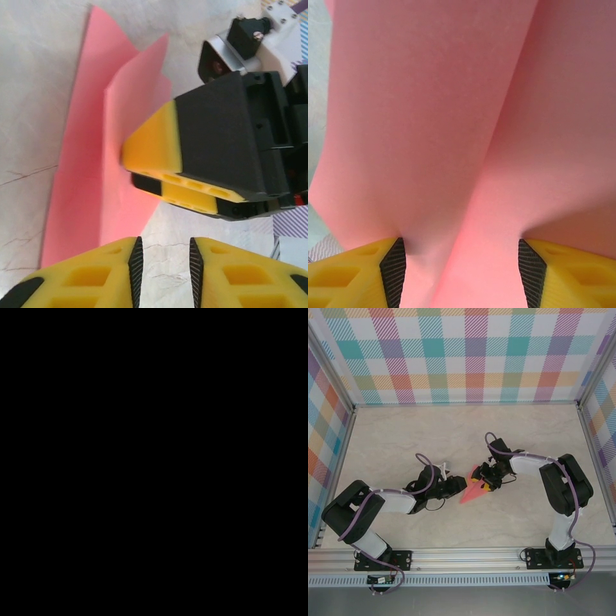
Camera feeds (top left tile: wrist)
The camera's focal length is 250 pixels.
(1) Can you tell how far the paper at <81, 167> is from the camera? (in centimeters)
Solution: 14.2 cm
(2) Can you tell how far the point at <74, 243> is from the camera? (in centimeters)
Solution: 13.6 cm
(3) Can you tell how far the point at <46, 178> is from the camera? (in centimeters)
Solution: 12.6 cm
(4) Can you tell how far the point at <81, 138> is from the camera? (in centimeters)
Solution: 14.3 cm
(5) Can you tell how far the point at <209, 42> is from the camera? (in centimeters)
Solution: 17.2 cm
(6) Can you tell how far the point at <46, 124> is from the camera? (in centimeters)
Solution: 12.7 cm
